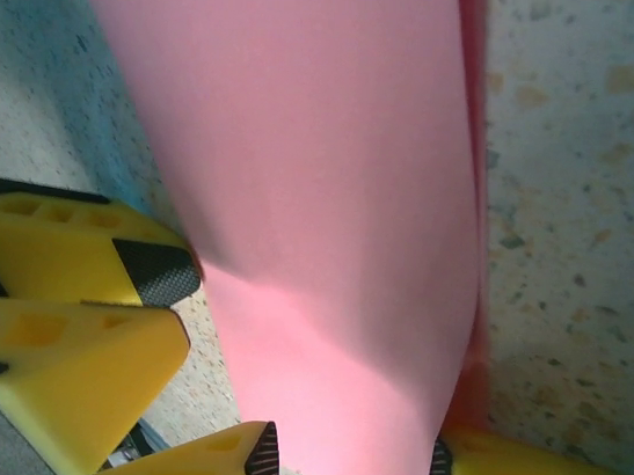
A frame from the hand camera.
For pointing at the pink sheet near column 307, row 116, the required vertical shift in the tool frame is up.
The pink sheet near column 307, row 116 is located 64 millimeters from the end effector's fingertips.
